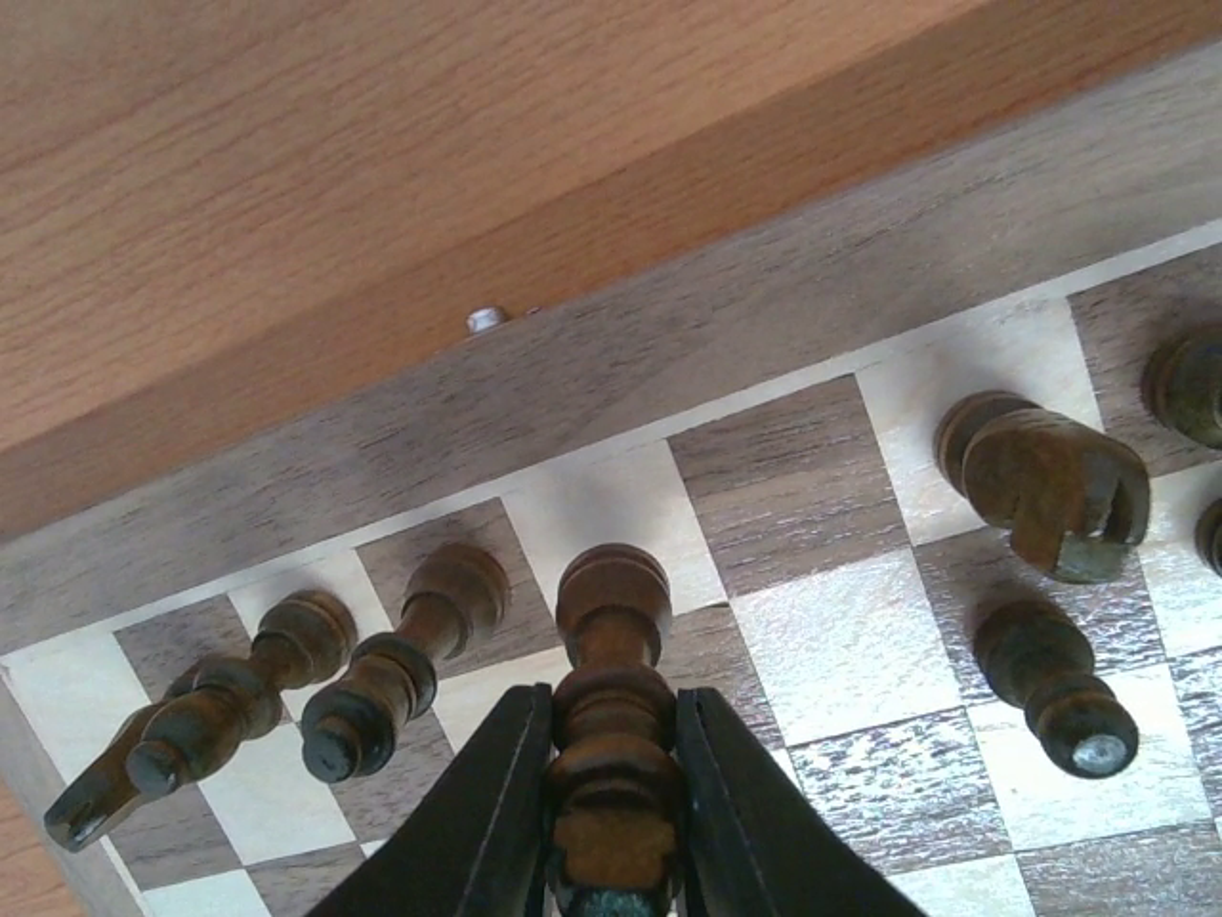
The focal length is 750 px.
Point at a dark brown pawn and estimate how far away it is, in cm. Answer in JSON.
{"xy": [1033, 658], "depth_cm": 10.7}
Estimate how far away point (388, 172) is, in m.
0.142
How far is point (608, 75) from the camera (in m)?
0.131
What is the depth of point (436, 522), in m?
0.132
